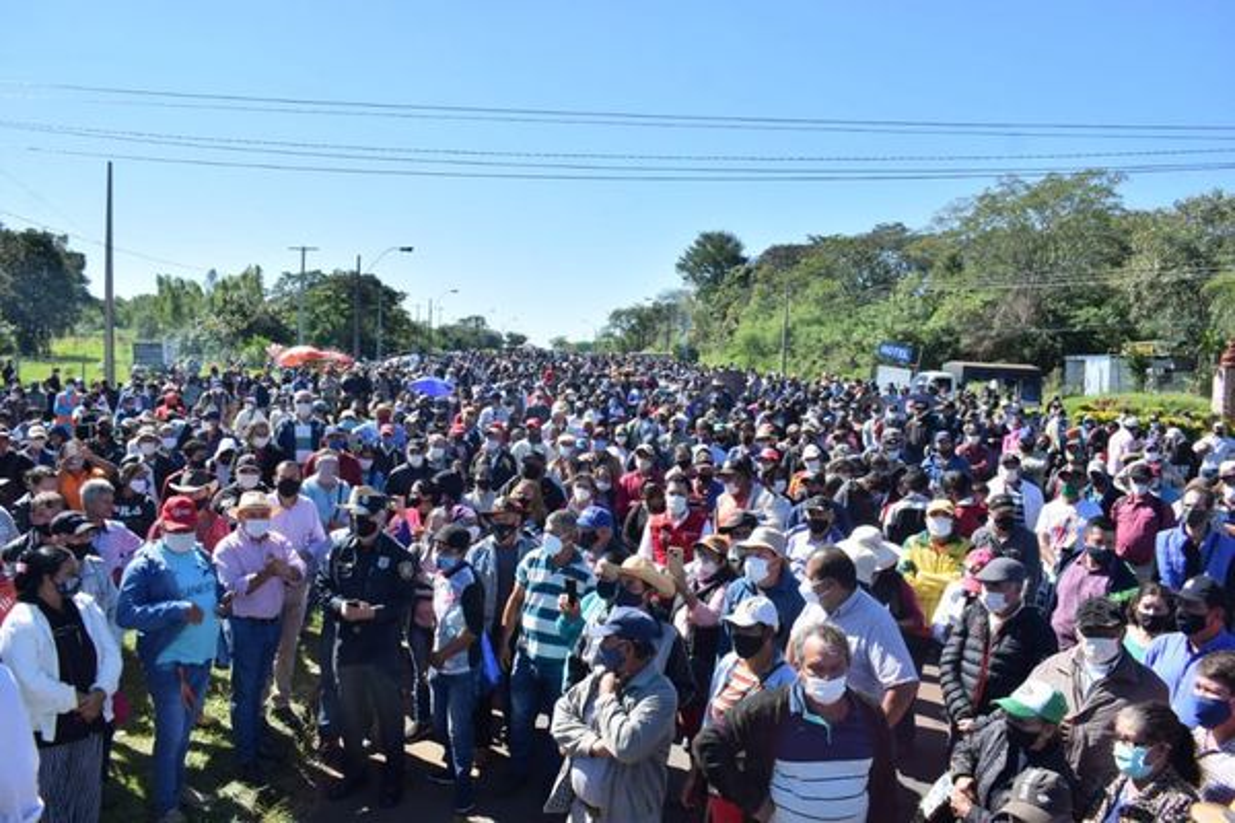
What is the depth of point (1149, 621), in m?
4.980
